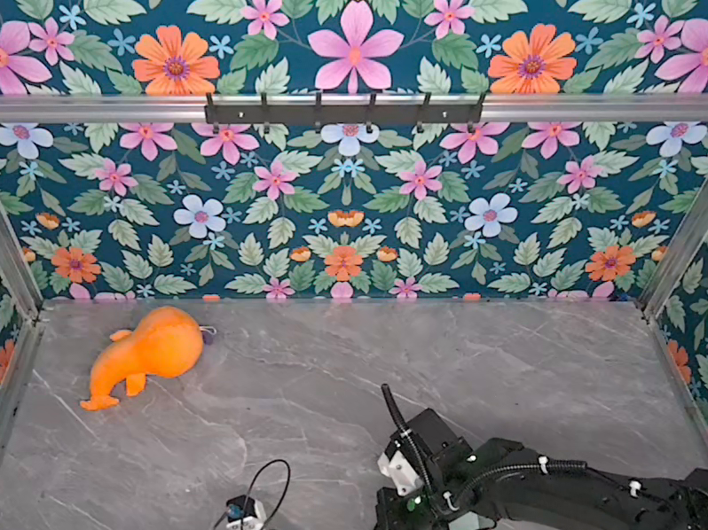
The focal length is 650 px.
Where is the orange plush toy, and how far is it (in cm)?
(168, 342), 108.3 cm
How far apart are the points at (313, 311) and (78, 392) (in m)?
0.440
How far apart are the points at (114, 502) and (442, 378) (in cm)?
57.5
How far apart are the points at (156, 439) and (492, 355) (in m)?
0.598
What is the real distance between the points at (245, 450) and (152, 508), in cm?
16.6
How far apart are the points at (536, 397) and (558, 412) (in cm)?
4.4
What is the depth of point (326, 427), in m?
1.046
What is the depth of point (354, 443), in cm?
103.9
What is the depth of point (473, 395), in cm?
109.9
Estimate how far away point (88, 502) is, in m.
0.977
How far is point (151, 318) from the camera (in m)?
1.095
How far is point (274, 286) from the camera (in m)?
1.238
